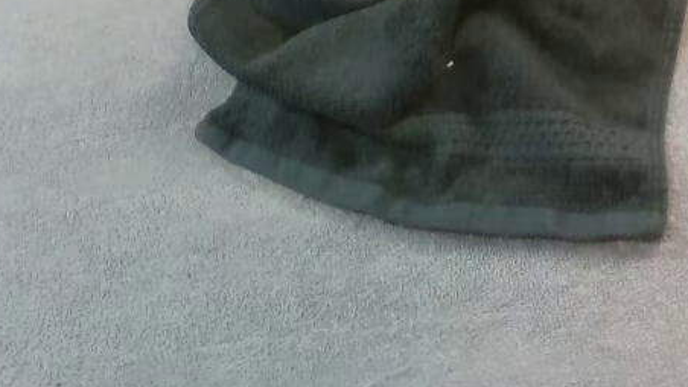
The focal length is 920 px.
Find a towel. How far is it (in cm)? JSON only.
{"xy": [449, 72], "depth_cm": 47.4}
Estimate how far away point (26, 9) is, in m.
0.688
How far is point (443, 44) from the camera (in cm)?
46.9
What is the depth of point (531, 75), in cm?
45.4
